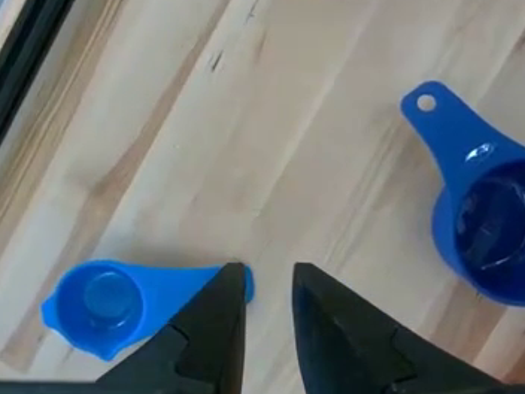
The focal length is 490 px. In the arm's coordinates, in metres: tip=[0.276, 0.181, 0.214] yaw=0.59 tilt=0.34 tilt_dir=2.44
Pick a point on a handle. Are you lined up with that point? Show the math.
Handle: pixel (467, 144)
Going straight down, the gripper lands at: (278, 223)
Error right in the image ≈ 0.107 m
Error up in the image ≈ 0.049 m
Image right, in the arm's axes = (cos(yaw), sin(yaw)) = (cos(0.59), sin(0.59)) = (0.831, 0.556)
Image up, in the arm's axes = (-sin(yaw), cos(yaw)) = (-0.556, 0.831)
Move = error right × image right + error up × image up = 0.107 × (0.831, 0.556) + 0.049 × (-0.556, 0.831) = (0.062, 0.100) m
Goal = tip + move = (0.276, 0.181) + (0.062, 0.100) = (0.338, 0.281) m
Distance to move = √(0.062² + 0.100²) = 0.118 m
Lined up (within 0.02 m)? 0.118 ≥ 0.02, so no
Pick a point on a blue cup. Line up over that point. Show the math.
Blue cup: pixel (519, 226)
Going straight down, the gripper lands at: (278, 223)
Error right in the image ≈ 0.160 m
Error up in the image ≈ -0.002 m
Image right, in the arm's axes = (cos(yaw), sin(yaw)) = (cos(0.59), sin(0.59)) = (0.831, 0.556)
Image up, in the arm's axes = (-sin(yaw), cos(yaw)) = (-0.556, 0.831)
Move = error right × image right + error up × image up = 0.160 × (0.831, 0.556) + (-0.002) × (-0.556, 0.831) = (0.134, 0.087) m
Goal = tip + move = (0.276, 0.181) + (0.134, 0.087) = (0.410, 0.268) m
Distance to move = √(0.134² + 0.087²) = 0.160 m
Lined up before moving (within 0.02 m)? 0.160 ≥ 0.02, so no
